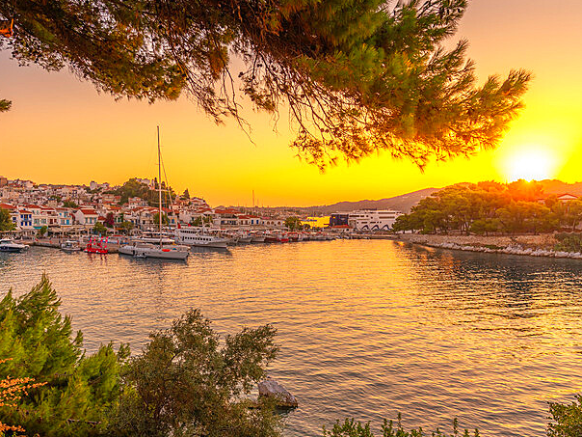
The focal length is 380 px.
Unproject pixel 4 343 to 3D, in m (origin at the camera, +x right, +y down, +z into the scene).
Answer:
(-3.87, 1.69, 4.47)

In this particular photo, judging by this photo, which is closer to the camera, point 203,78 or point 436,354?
point 203,78

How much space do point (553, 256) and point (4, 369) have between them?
177 feet

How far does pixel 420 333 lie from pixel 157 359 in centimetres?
1518

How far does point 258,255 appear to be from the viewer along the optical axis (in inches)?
1911

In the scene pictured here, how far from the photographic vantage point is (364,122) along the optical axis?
11.5ft

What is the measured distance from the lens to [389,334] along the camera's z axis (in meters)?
17.6

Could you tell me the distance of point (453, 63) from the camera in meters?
3.21

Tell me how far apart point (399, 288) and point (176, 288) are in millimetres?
15494

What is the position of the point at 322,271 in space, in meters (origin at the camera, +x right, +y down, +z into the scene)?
(2.53, 5.04, 35.85)

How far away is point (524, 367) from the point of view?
14.5 meters

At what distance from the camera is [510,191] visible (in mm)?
71739

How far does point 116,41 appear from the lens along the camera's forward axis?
4.09 m

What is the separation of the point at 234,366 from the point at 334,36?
4.21 m

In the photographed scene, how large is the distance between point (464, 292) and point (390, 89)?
2727 cm

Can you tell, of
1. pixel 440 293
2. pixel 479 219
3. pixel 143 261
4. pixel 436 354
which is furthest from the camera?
pixel 479 219

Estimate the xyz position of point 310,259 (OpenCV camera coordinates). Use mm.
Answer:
(1864, 5015, 45112)

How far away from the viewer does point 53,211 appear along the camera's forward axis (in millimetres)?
64364

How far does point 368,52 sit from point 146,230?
6442 centimetres

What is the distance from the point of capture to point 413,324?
1911 centimetres

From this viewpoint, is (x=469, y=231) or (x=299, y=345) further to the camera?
(x=469, y=231)

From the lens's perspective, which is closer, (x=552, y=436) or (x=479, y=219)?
(x=552, y=436)

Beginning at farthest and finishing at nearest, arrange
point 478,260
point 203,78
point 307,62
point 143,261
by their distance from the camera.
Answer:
1. point 478,260
2. point 143,261
3. point 203,78
4. point 307,62
